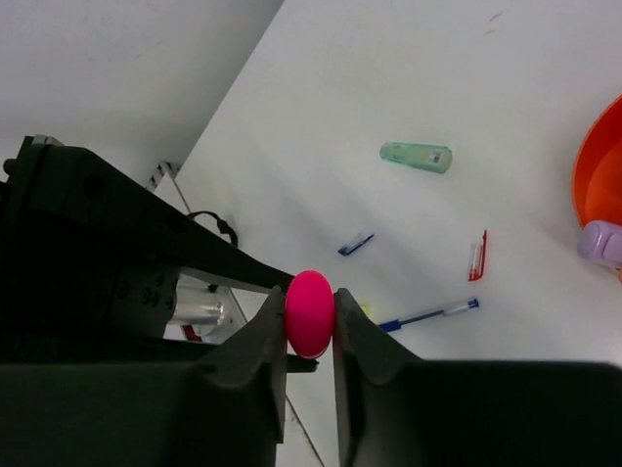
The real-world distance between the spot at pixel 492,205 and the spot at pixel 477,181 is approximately 0.029 m.
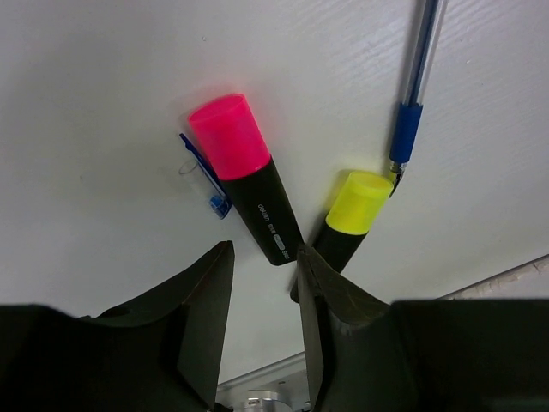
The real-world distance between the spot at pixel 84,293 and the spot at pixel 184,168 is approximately 0.118 m.
